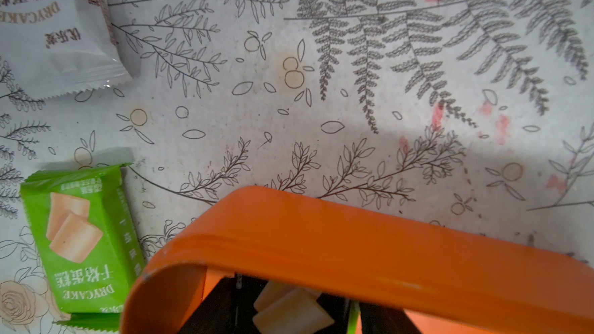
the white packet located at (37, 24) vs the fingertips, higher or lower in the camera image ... higher
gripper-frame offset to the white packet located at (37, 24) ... 0.108 m to the left, 0.092 m up and 0.047 m forward
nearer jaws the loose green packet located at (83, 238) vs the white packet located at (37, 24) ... loose green packet
